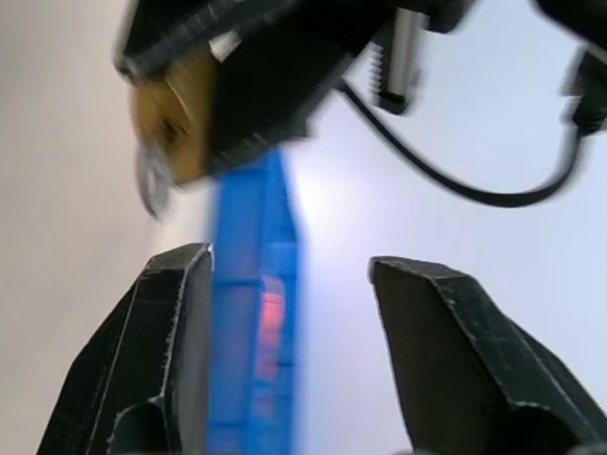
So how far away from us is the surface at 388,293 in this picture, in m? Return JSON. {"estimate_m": 0.103}
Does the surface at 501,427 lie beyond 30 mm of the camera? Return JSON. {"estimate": true}
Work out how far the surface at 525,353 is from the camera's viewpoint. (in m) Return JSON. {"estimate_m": 0.070}
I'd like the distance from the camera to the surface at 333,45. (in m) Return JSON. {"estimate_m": 0.126}
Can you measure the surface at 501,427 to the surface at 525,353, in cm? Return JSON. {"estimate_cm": 1.0}
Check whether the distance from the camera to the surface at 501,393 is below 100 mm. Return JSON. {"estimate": true}
